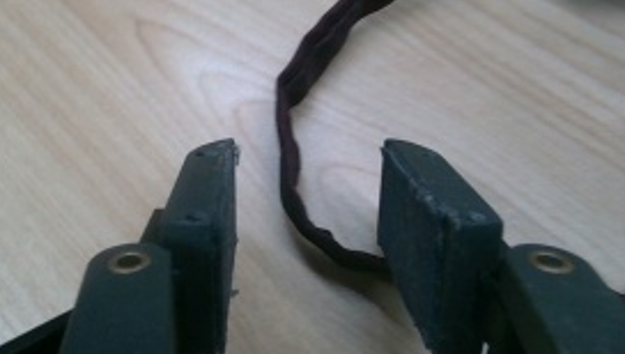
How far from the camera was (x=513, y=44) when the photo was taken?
16.1 centimetres

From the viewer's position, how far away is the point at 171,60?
0.514 feet

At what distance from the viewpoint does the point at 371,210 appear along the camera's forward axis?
0.475ft

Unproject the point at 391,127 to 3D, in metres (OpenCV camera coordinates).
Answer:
(0.024, -0.015, 0.153)

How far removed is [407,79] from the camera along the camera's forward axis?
0.518 feet

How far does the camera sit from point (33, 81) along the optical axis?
15.5 centimetres

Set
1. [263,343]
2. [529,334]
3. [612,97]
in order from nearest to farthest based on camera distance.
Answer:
[529,334]
[263,343]
[612,97]

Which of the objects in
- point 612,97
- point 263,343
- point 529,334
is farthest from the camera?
point 612,97

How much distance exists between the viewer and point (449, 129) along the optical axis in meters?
0.152

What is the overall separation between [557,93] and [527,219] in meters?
0.042

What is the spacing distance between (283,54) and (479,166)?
6.8 cm

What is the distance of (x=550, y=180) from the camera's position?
145mm

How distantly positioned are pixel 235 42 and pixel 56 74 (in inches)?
2.37

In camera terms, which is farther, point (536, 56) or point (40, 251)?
point (536, 56)

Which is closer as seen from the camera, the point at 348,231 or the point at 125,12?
the point at 348,231

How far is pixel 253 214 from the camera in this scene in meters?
0.143

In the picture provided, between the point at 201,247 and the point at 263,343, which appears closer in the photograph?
the point at 201,247

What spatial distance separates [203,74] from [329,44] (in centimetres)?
4.1

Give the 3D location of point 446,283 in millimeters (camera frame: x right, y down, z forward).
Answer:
(21, 17, 80)

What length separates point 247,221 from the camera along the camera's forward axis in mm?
142

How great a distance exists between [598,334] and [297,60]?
0.353 ft

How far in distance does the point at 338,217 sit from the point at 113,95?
0.080m

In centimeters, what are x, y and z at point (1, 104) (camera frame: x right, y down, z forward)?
(-10.2, -2.4, 15.3)
